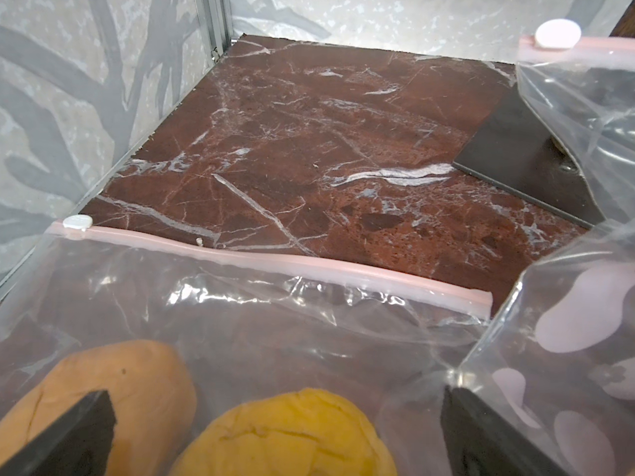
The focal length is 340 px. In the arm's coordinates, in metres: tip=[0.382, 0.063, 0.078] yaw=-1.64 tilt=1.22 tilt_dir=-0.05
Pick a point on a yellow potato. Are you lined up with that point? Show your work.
Yellow potato: pixel (282, 454)
Where the gripper would land if lowered vertically: (280, 427)
Offset right in the picture: about 0.000 m
Offset up in the picture: about -0.007 m
Picture right, in the arm's axes = (cos(yaw), sin(yaw)) = (cos(-1.64), sin(-1.64)) = (-0.069, -0.998)
Picture up, in the arm's axes = (-sin(yaw), cos(yaw)) = (0.998, -0.069)
Move = offset right * picture right + offset up * picture up = 0.000 * (-0.069, -0.998) + (-0.007) * (0.998, -0.069) = (-0.007, 0.000) m
Target = tip + move = (0.382, 0.063) + (-0.007, 0.000) = (0.375, 0.063) m
Distance to move = sqrt((-0.007)^2 + 0.000^2) = 0.007 m
Lined up (within 0.02 m)? 0.007 < 0.02, so yes
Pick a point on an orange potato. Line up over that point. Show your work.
Orange potato: pixel (121, 387)
Where the gripper would land if lowered vertically: (280, 427)
Offset right in the picture: about -0.056 m
Offset up in the picture: about 0.012 m
Picture right, in the arm's axes = (cos(yaw), sin(yaw)) = (cos(-1.64), sin(-1.64)) = (-0.069, -0.998)
Picture up, in the arm's axes = (-sin(yaw), cos(yaw)) = (0.998, -0.069)
Move = offset right * picture right + offset up * picture up = -0.056 * (-0.069, -0.998) + 0.012 * (0.998, -0.069) = (0.016, 0.055) m
Target = tip + move = (0.382, 0.063) + (0.016, 0.055) = (0.398, 0.118) m
Distance to move = sqrt(0.016^2 + 0.055^2) = 0.057 m
Lined up to begin with (within 0.02 m)? 0.057 >= 0.02, so no
